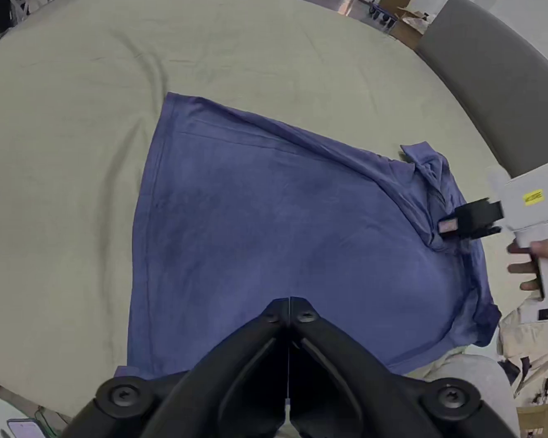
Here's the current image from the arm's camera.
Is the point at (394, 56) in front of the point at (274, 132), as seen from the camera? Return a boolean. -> false
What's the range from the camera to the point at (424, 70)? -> About 85.7 centimetres from the camera.
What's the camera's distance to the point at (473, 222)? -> Maybe 29.6 centimetres.
